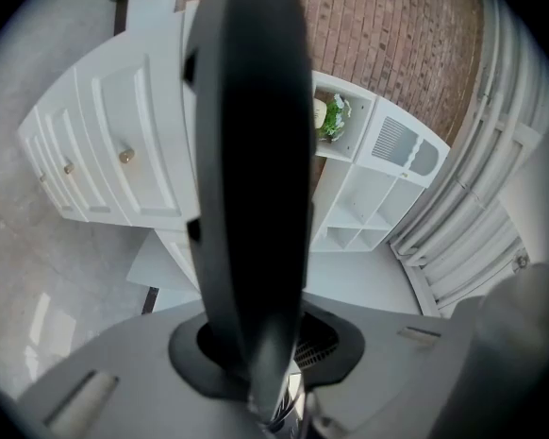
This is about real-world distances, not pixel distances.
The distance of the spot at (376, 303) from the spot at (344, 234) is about 747 millimeters.
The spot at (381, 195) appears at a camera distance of 761 millimeters.
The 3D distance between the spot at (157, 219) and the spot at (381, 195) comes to 1057 millimeters.
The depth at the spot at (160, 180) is 205 millimeters.
